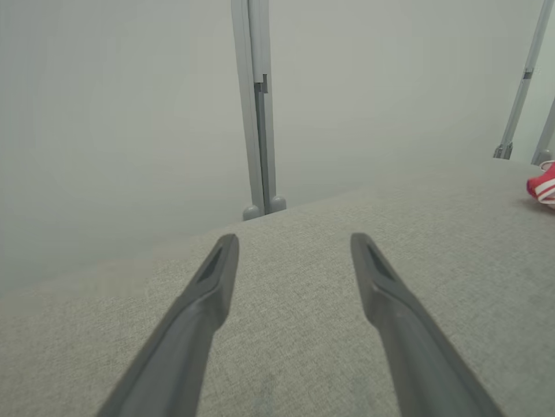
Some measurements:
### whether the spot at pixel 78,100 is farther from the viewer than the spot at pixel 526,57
no

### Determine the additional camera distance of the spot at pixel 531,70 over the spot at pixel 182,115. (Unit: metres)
0.323 metres

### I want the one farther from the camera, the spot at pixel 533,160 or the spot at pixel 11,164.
the spot at pixel 533,160

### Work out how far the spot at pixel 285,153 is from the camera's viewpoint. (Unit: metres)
0.661 metres

